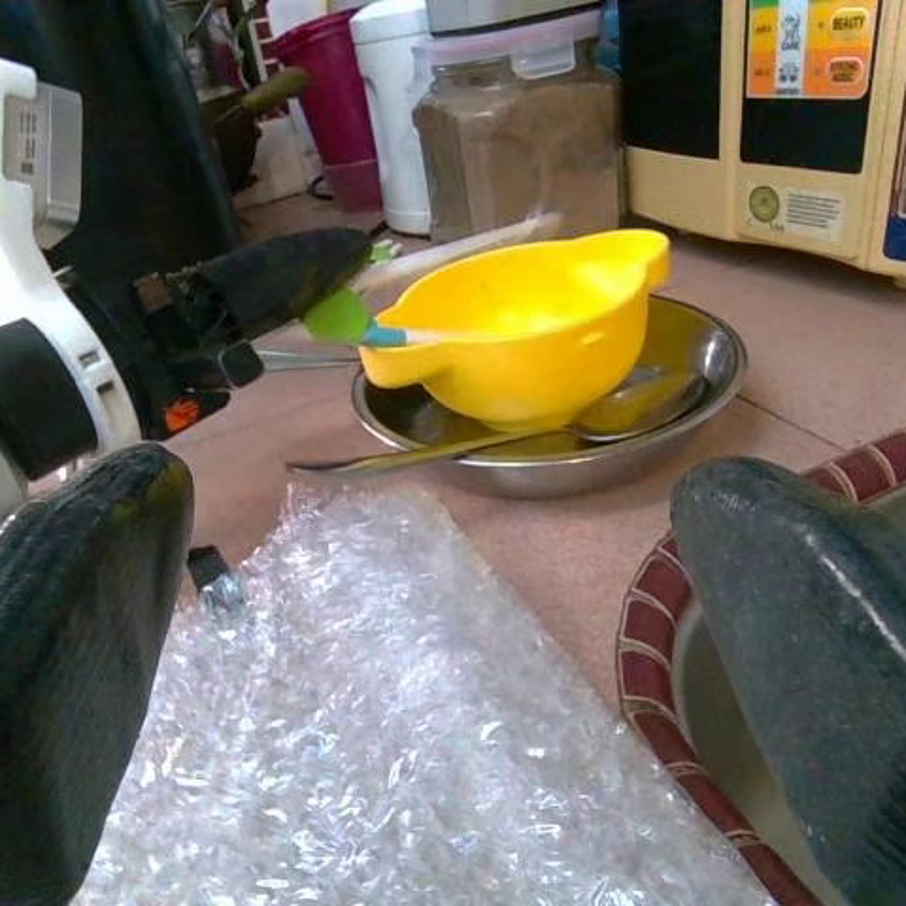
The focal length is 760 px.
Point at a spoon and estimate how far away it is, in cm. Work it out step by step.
Position in the image: (640, 406)
Edge pixels: (350, 477), (702, 392)
Span in the image = √((702 − 350)² + (477 − 392)²) = 362 px
Physical span ≈ 13.9 cm
Distance from the camera = focal length × physical span / span in the image = 760 × 13.9 / 362 = 29.2 cm
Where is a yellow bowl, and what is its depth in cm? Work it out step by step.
Position in the image: (544, 338)
Edge pixels: (364, 363), (645, 319)
Span in the image = √((645 − 364)² + (363 − 319)²) = 284 px
Physical span ≈ 10.7 cm
Distance from the camera = focal length × physical span / span in the image = 760 × 10.7 / 284 = 28.6 cm
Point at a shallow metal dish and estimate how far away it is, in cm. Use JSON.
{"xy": [686, 338], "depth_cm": 31.3}
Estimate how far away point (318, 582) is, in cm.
21.9
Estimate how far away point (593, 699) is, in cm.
15.7
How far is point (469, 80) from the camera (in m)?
0.442
